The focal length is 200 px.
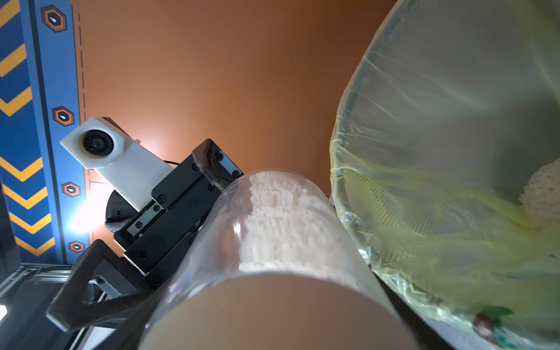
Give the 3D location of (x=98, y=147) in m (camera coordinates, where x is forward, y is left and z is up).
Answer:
(0.165, 0.147, 0.018)

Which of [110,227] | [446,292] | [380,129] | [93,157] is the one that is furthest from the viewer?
[380,129]

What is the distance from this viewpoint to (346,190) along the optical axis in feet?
0.708

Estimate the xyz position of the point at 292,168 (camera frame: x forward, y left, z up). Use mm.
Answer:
(674, -63, 8)

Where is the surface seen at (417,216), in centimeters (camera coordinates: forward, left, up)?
(21.8, -16.0, -4.8)

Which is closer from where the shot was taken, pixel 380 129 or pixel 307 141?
pixel 380 129

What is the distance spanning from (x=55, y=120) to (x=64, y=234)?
33.4 cm

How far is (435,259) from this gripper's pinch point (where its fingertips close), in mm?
134

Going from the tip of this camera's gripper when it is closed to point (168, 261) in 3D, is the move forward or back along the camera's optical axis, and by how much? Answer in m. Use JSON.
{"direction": "forward", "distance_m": 0.082}

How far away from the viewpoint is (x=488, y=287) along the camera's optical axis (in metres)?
0.113

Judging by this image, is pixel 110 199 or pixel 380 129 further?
pixel 380 129

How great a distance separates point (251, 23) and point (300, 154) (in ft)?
1.207

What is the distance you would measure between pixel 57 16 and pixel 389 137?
2.266 ft

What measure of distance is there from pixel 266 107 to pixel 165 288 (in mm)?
549

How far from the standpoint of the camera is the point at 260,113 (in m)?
0.585

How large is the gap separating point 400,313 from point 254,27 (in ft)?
1.936

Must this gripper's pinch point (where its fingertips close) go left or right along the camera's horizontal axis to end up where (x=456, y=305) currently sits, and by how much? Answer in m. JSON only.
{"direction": "right", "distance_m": 0.097}

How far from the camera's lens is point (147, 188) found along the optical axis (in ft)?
0.625

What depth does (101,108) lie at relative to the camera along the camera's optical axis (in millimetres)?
503

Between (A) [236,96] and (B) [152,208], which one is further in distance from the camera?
(A) [236,96]

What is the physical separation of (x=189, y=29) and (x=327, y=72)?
0.381 m

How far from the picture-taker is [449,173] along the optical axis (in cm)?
24.0

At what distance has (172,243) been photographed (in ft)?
0.603

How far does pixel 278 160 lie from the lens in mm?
653

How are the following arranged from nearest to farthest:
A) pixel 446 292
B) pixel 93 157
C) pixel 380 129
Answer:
pixel 446 292, pixel 93 157, pixel 380 129

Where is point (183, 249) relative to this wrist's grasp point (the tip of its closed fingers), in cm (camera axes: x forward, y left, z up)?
(8.6, 8.4, -1.7)

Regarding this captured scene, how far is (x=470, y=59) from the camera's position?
0.185m
